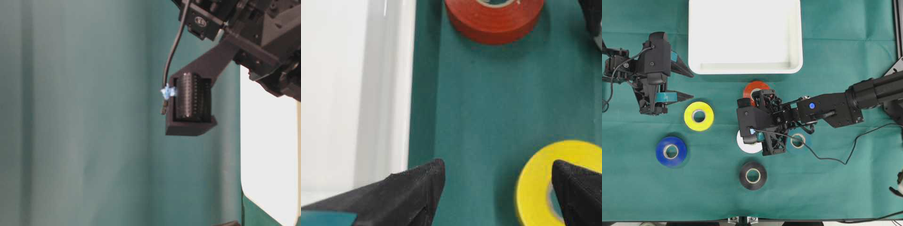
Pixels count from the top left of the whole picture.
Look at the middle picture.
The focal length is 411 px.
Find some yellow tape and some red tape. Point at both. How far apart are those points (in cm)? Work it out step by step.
Yellow tape: at (533, 195), depth ≈ 25.8 cm
Red tape: at (495, 19), depth ≈ 28.5 cm
Difference in the image plane ≈ 12.1 cm
Depth difference = 28.5 − 25.8 = 2.7 cm
Distance = √(difference in the image plane² + depth difference²) = √(12.1² + 2.7²) = 12.4 cm
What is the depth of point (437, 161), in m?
0.158
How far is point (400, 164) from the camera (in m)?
0.237
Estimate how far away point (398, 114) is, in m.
0.242
